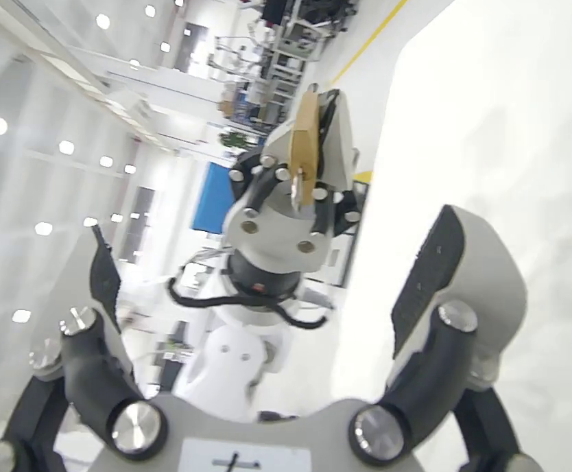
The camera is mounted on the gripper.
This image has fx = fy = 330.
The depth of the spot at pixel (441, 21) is 0.441 m.
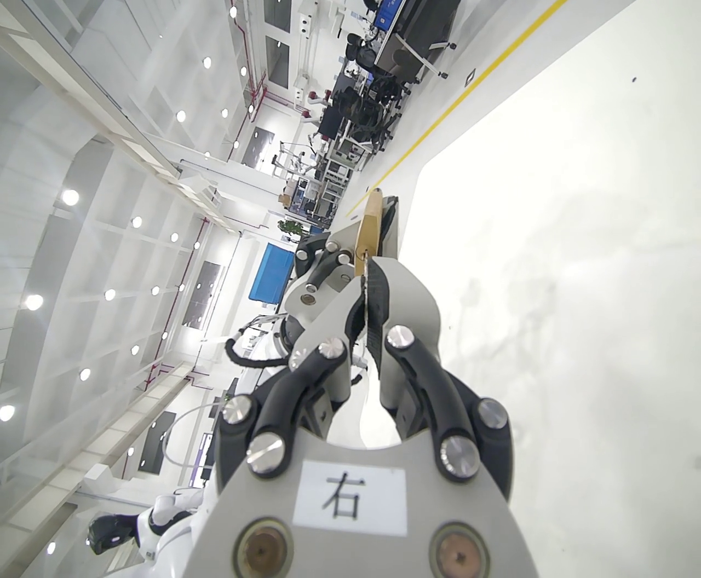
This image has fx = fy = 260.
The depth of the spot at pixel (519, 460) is 0.216 m.
